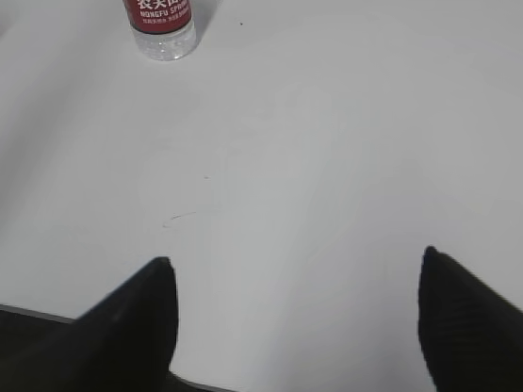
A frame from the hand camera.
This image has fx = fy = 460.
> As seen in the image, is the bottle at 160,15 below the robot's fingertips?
No.
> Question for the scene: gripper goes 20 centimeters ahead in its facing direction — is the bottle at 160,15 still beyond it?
Yes.
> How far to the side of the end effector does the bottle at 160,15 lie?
Left 0.128 meters.
